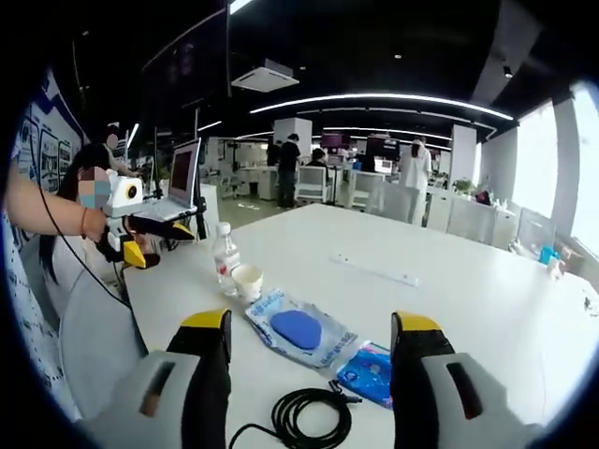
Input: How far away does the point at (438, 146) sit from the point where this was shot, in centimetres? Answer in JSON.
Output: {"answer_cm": 456.9}
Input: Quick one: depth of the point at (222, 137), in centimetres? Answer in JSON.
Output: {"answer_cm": 505.4}
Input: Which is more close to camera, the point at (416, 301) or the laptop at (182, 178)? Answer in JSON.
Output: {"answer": "point at (416, 301)"}
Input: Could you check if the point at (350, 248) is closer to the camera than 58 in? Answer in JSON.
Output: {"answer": true}
